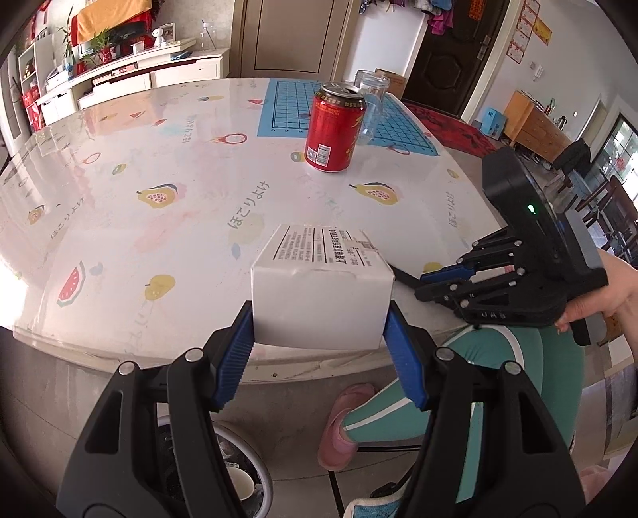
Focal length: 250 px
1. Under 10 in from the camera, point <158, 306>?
yes
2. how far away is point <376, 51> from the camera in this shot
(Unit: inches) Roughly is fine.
59 in
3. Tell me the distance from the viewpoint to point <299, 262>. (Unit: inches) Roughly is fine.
4 in
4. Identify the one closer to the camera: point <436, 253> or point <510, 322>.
point <510, 322>
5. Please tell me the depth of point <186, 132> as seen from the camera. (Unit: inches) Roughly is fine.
13 in
